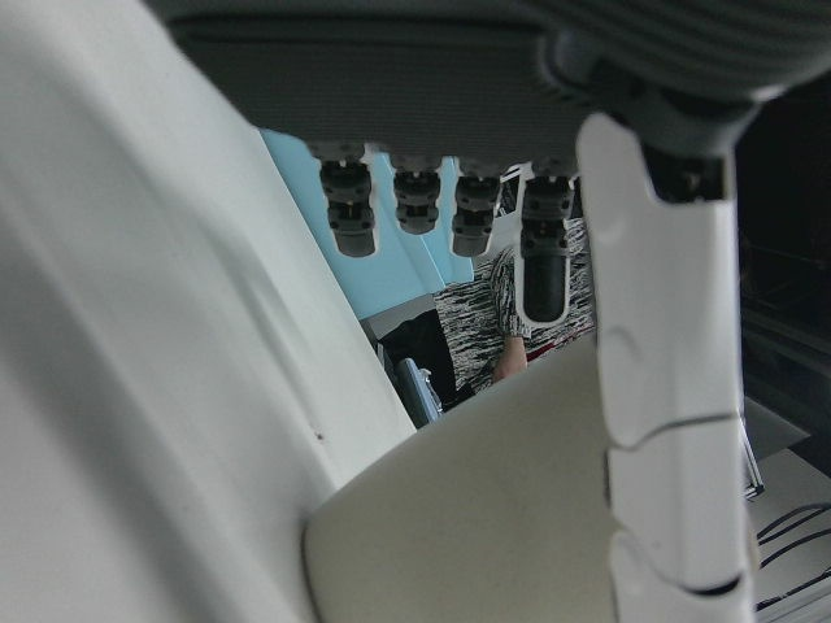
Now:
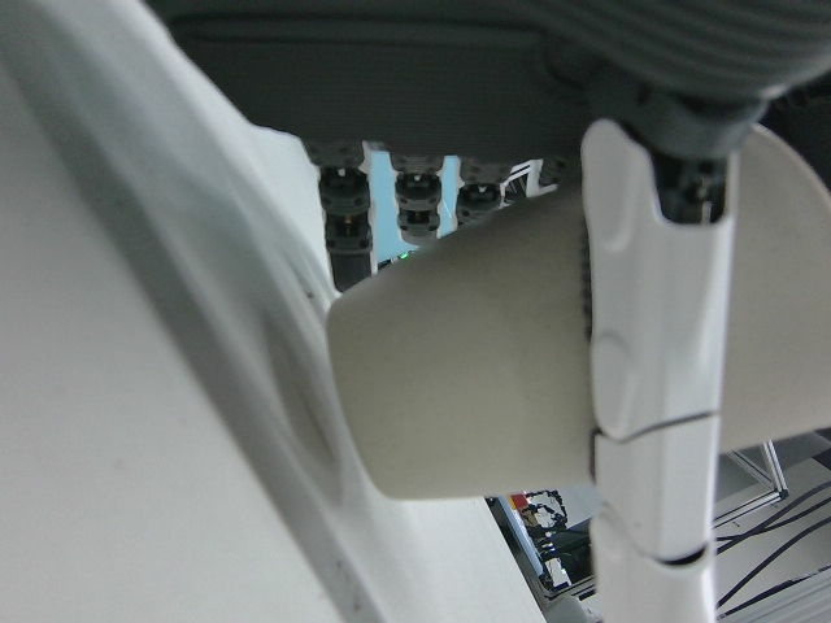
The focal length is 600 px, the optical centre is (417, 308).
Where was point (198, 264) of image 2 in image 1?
[239, 504]
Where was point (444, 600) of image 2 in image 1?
out of view
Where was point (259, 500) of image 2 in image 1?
out of view
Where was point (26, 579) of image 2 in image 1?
on the gripper
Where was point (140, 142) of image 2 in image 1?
[187, 399]
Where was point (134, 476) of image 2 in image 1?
out of view
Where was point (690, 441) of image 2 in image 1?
moved
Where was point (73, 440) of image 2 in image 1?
out of view
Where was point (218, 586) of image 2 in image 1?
out of view
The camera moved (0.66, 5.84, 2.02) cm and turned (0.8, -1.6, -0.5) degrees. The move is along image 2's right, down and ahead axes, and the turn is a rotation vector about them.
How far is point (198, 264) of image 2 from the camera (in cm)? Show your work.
In image 1: (239, 504)
Lens distortion: small
With the camera's turn undone = (239, 504) rotated by (-0.8, 1.6, 0.5) degrees = (255, 510)
Disparity in y = 510 - 264 = 246 px
Pixels from centre = 510 - 308 = 202 px
Depth = (focal length · move down - pixels from centre · move ahead) / disparity = (600 · 5.84 - 202 · 2.02) / 246 = (3504 - 408.04) / 246 = 3095.96 / 246 = 12.6 cm
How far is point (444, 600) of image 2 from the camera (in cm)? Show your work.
In image 1: out of view, so can't triangulate
Depth by eye ≈ 20.5 cm
